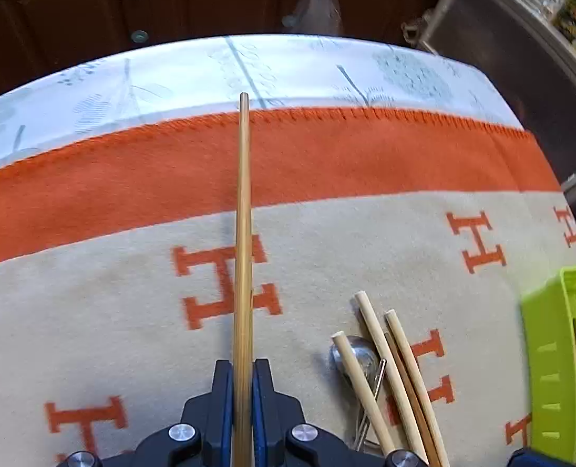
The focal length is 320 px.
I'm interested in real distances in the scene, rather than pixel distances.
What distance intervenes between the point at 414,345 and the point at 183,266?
13.3 cm

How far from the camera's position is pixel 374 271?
17.7 centimetres

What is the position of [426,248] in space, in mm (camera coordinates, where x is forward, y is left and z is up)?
(191, -87, -7)

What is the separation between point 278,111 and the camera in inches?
8.48

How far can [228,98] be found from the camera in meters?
0.220

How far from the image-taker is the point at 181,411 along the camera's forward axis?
12.8cm

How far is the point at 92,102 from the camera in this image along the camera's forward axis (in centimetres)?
20.3

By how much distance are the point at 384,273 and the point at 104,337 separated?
0.507ft

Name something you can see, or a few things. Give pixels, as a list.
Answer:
- brown bamboo chopstick [244, 247]

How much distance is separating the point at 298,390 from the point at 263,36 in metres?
0.292

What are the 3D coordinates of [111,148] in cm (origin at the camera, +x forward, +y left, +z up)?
(18.2, 11.0, 5.9)

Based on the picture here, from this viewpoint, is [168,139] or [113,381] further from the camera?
[168,139]

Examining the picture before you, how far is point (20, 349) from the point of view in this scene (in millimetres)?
121

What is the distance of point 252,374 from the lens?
0.105m

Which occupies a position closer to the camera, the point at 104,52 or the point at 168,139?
the point at 168,139

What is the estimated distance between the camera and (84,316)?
0.137 meters

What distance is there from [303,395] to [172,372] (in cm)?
6.5

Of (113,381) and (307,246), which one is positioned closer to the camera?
(113,381)
